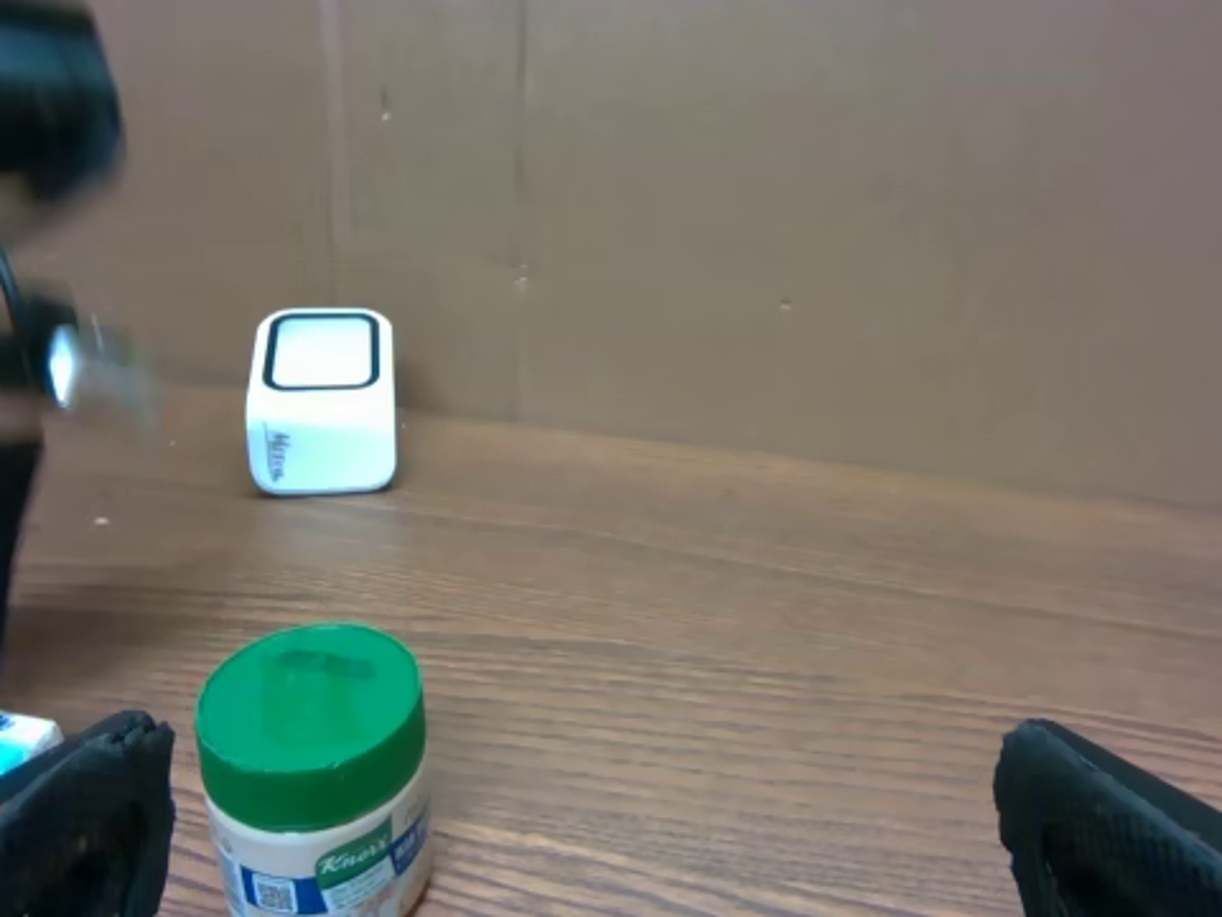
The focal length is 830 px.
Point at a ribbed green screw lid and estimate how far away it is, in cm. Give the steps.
Position in the image: (314, 696)
Endpoints: (200, 739), (423, 716)
Apparent size = √((423 - 200)² + (739 - 716)²) = 224 px
True size ≈ 6.1 cm
Distance from the camera = focal length × true size / apparent size = 830 × 6.1 / 224 = 22.6 cm
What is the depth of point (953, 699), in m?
0.392
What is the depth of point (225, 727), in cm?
23.3
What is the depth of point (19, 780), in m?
0.074
